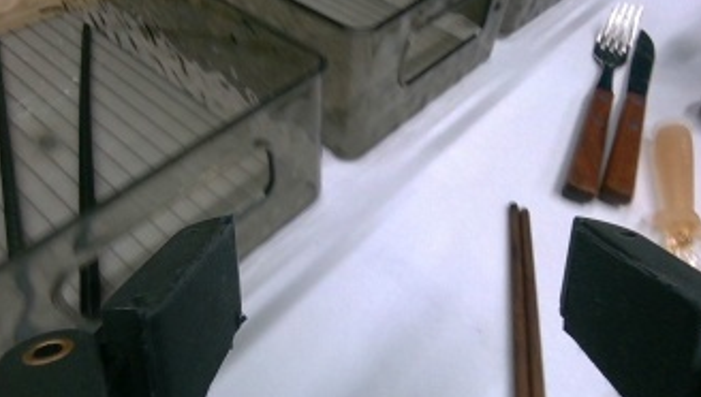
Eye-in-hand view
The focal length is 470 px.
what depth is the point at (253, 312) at Approximately 19.5 centimeters
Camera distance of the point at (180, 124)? Approximately 26.0 centimeters
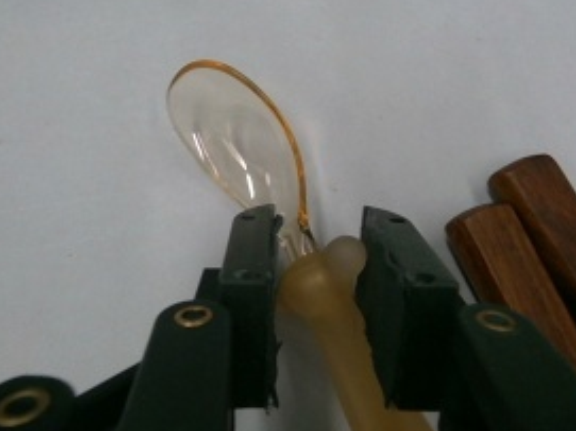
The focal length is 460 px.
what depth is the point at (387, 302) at Approximately 7.3 centimeters
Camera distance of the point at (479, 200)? Approximately 12.2 centimeters
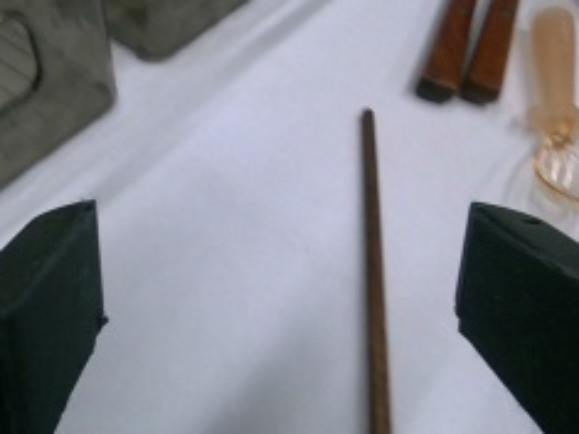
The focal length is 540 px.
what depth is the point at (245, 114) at Approximately 22.0 centimeters
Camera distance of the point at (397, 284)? Approximately 18.7 centimeters
